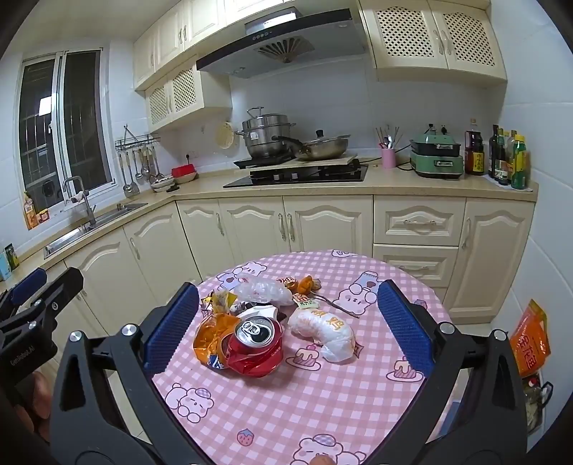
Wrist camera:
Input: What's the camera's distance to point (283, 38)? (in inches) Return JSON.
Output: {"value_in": 31.6}
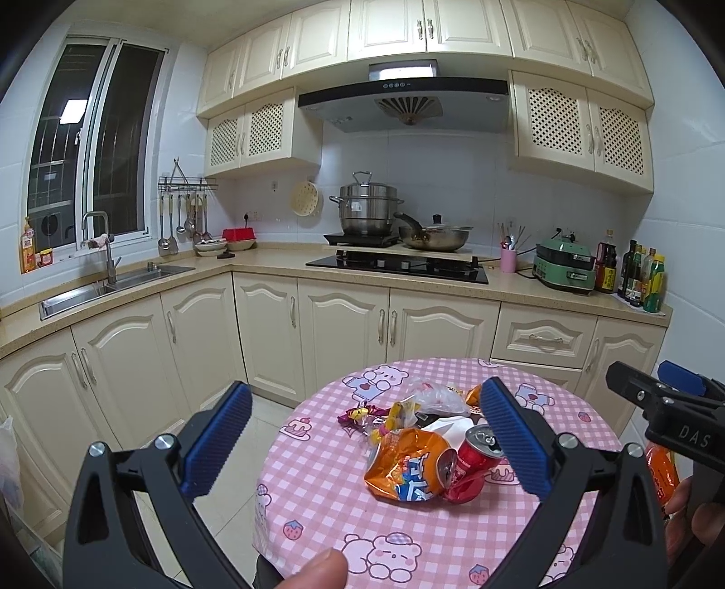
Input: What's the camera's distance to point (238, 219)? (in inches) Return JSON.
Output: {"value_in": 73.7}
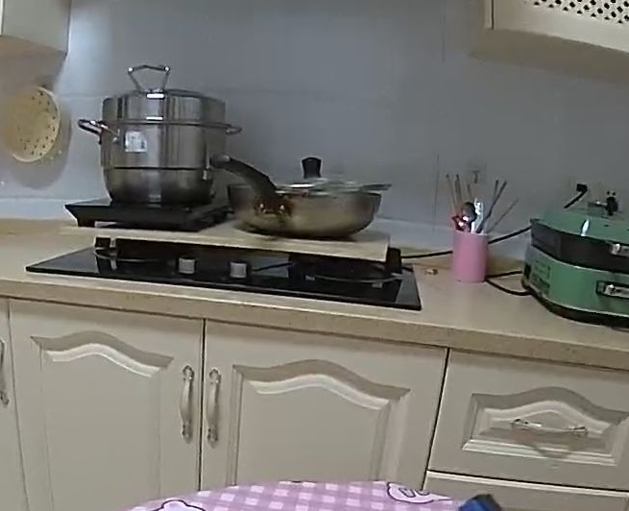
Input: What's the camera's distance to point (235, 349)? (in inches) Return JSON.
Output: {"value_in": 38.2}
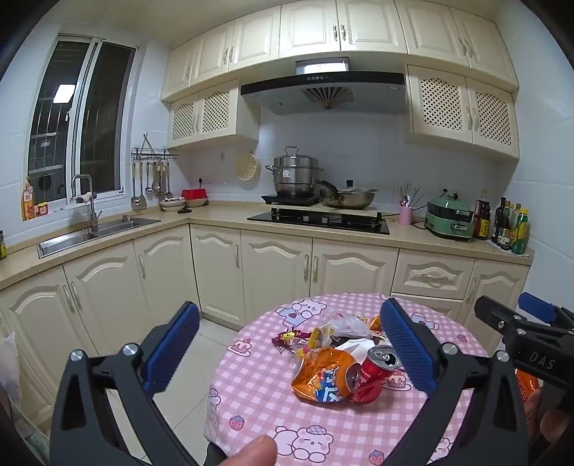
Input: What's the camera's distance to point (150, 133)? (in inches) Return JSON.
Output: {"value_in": 54.2}
